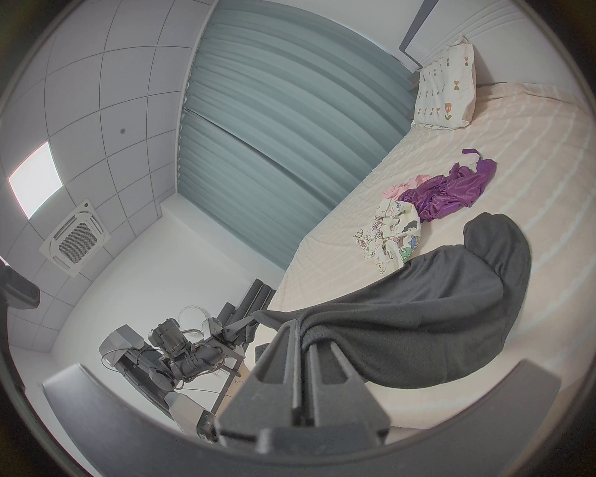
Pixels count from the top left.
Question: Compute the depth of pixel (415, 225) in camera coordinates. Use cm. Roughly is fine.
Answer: It's roughly 38 centimetres from the lens.

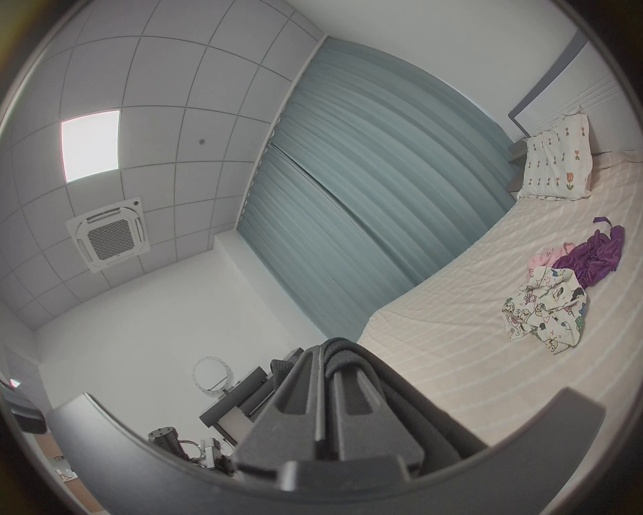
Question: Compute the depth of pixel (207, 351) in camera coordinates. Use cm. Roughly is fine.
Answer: It's roughly 199 centimetres from the lens.

